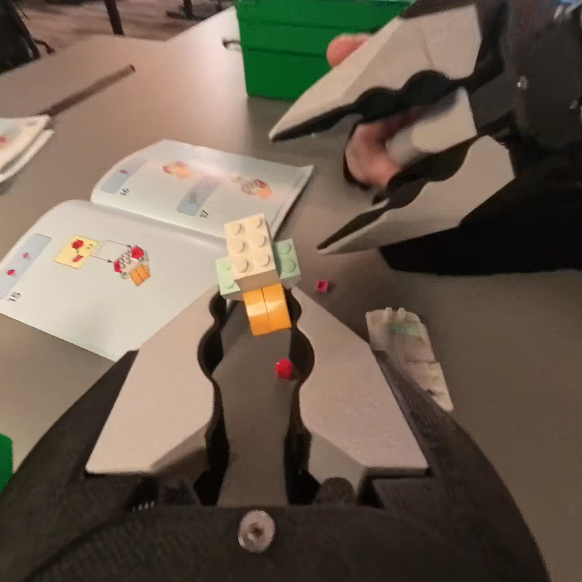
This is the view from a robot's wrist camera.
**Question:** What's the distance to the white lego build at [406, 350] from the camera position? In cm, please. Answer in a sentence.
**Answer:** From the viewpoint of this photo, the white lego build at [406, 350] is 17.3 cm away.

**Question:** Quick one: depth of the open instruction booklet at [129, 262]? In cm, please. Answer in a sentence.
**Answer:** From the lens, the open instruction booklet at [129, 262] is about 20.9 cm away.

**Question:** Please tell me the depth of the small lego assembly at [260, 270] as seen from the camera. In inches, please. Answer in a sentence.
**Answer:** The small lego assembly at [260, 270] sits 4.4 in from the camera.

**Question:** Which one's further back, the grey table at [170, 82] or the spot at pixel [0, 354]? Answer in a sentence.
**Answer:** Of the grey table at [170, 82] and the spot at pixel [0, 354], the camera is farther from the grey table at [170, 82].

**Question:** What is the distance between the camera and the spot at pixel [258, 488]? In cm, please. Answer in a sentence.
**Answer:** The distance from the camera to the spot at pixel [258, 488] is 13.9 cm.

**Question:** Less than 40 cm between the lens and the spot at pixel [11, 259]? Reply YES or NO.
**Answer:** YES

